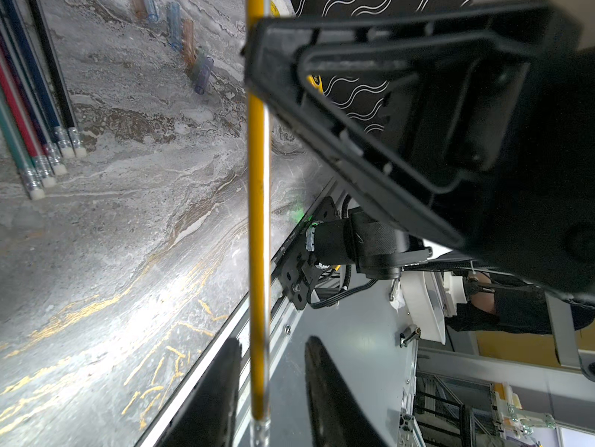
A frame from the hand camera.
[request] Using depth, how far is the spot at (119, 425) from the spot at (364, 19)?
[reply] 0.254 meters
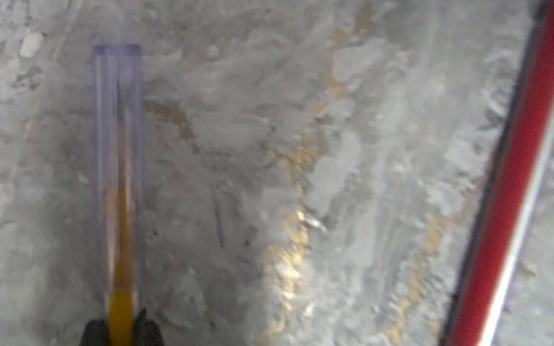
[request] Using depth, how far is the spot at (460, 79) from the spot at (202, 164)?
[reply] 0.056 meters
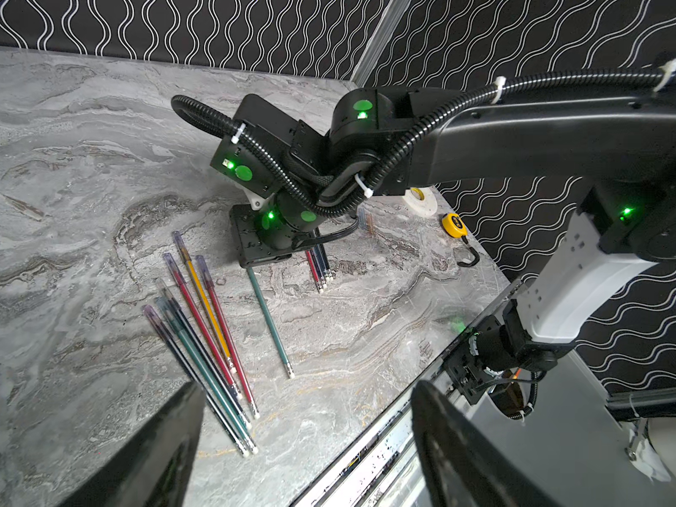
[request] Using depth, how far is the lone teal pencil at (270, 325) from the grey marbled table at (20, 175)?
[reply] 0.362 meters
